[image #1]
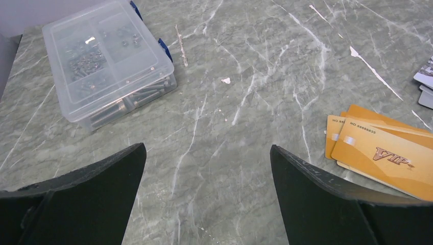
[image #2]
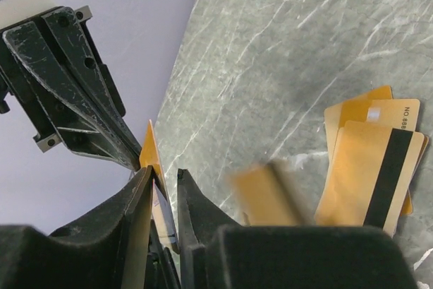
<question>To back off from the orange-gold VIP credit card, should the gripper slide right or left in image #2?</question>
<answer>left</answer>
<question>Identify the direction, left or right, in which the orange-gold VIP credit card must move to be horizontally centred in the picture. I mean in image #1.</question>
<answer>left</answer>
